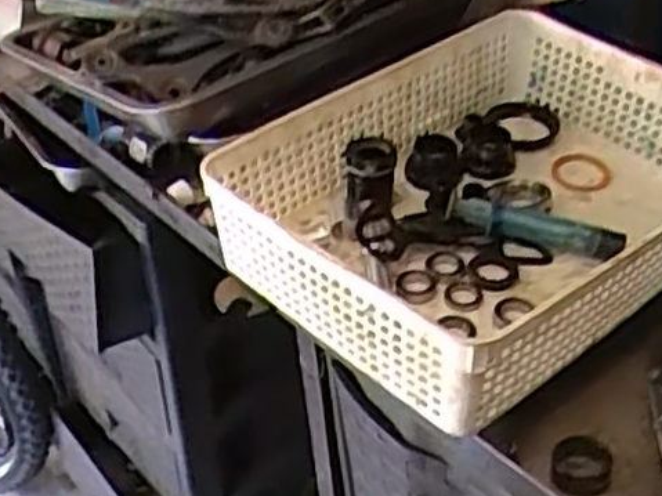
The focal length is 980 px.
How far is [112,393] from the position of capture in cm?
124.4

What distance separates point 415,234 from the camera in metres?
0.67

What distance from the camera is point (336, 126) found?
0.69 m

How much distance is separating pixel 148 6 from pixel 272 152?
21.9 cm

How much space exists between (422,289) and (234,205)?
0.14 meters

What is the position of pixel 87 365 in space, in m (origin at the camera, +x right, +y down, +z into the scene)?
(-0.311, 0.150, 1.250)

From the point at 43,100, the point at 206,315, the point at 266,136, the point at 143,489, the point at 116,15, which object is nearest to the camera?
the point at 266,136

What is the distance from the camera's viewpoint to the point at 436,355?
0.52 meters

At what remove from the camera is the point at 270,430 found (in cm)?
118.4

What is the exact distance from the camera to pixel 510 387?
1.762 feet

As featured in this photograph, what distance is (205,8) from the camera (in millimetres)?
797

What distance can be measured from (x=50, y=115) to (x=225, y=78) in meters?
0.26

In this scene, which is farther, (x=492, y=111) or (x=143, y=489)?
(x=143, y=489)

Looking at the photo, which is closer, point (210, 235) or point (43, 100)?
point (210, 235)

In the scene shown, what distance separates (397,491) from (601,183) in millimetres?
277

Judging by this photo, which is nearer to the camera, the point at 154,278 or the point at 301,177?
the point at 301,177

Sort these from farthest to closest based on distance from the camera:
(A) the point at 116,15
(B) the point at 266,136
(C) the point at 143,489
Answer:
1. (C) the point at 143,489
2. (A) the point at 116,15
3. (B) the point at 266,136

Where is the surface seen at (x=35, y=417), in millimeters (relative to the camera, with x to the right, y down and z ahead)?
(-429, 247, 1421)

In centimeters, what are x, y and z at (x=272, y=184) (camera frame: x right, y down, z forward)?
(-4.0, -4.4, 67.3)

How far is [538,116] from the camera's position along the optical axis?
0.78m

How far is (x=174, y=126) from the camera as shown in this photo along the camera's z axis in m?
0.74

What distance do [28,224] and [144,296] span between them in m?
0.17

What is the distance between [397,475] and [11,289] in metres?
0.82
